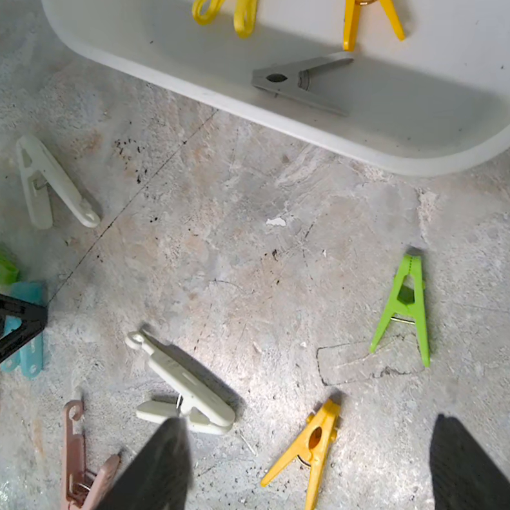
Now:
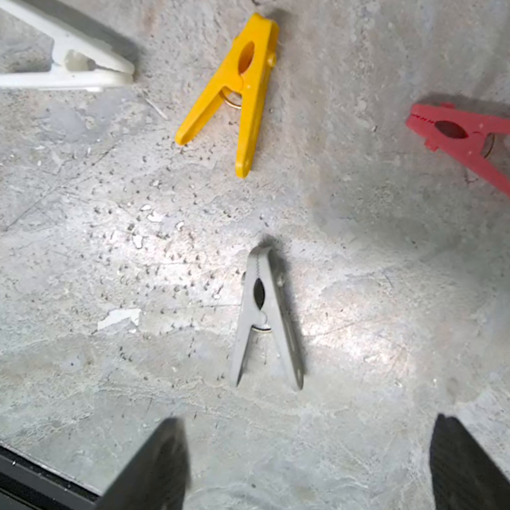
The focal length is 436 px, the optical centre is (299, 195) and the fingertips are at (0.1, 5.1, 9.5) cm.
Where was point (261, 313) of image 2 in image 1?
out of view
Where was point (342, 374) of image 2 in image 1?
out of view
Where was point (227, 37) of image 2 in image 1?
[302, 404]
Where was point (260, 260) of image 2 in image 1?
out of view
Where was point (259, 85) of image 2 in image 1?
[323, 456]
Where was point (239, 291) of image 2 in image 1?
out of view
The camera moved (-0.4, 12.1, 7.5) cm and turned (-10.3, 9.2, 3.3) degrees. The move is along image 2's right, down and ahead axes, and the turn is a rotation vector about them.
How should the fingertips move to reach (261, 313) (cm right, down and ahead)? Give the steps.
In image 1: out of view, so can't triangulate
Depth by eye ≈ 17.9 cm
Right of the camera ≈ -1.6 cm
Down from the camera ≈ 4.5 cm
Offset = (right, down, depth) − fingertips = (-1.6, 4.5, 17.9) − (0.1, 5.1, 9.5) = (-1.7, -0.6, 8.4) cm
Between the fingers? no
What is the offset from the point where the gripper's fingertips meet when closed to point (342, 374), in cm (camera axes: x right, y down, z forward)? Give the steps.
In image 1: out of view, so can't triangulate
Depth by eye ≈ 18.4 cm
Right of the camera ≈ 1.8 cm
Down from the camera ≈ 7.0 cm
Offset = (right, down, depth) − fingertips = (1.8, 7.0, 18.4) − (0.1, 5.1, 9.5) = (1.7, 1.9, 8.9) cm
Between the fingers? no
